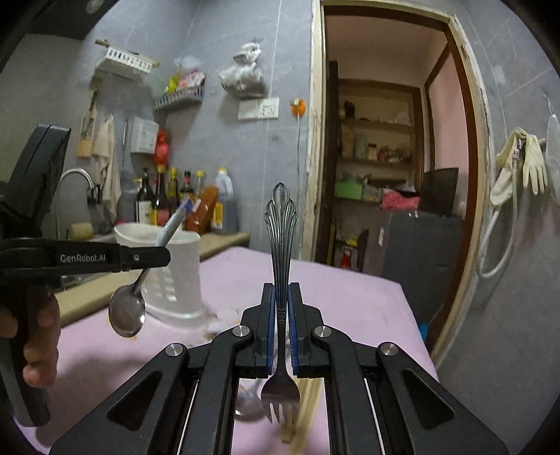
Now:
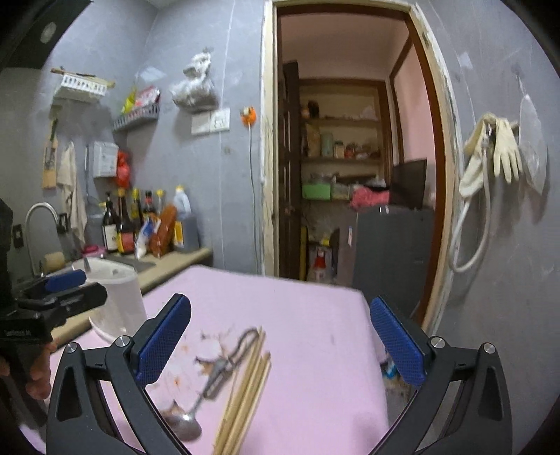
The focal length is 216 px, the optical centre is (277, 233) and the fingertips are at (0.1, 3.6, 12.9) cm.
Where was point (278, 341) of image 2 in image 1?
[335, 320]
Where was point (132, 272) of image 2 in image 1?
[195, 235]
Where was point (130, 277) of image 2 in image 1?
[193, 240]
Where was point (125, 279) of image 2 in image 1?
[188, 241]
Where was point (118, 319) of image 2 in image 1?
[168, 286]
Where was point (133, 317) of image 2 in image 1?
[187, 286]
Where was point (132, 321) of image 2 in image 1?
[185, 289]
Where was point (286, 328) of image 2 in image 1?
[340, 309]
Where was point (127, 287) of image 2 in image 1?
[189, 250]
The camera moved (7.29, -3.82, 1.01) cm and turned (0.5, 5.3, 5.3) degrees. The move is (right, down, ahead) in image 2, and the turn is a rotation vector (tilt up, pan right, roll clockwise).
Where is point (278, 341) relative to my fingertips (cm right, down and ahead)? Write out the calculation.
In image 1: (335, 320)
Lens distortion: too large to triangulate
Depth by eye ≈ 31.0 cm
Right of the camera ≈ 0.1 cm
Down from the camera ≈ 17.0 cm
Offset = (right, down, depth) − fingertips = (0.1, 17.0, 31.0) − (0.1, 3.6, 12.9) = (0.0, 13.4, 18.1) cm
Between the fingers? no
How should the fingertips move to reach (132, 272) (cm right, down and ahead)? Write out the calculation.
In image 1: (195, 235)
Lens distortion: too large to triangulate
Depth by eye ≈ 25.4 cm
Right of the camera ≈ -20.8 cm
Down from the camera ≈ 5.6 cm
Offset = (right, down, depth) − fingertips = (-20.8, 5.6, 25.4) − (0.1, 3.6, 12.9) = (-20.9, 2.0, 12.5) cm
Between the fingers? no
